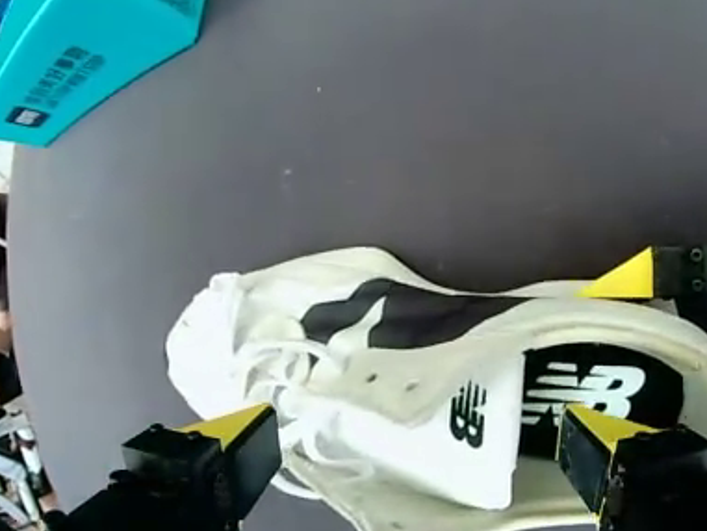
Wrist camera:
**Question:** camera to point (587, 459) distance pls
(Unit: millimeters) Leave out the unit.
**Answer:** 75

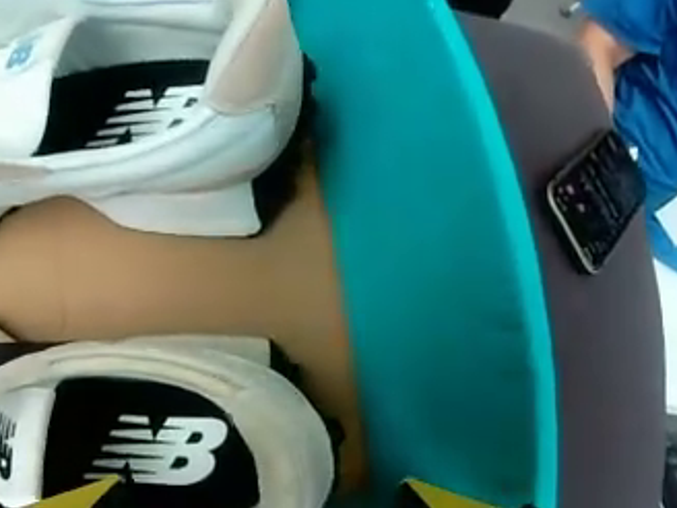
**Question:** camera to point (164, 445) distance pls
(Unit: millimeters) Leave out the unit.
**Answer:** 149

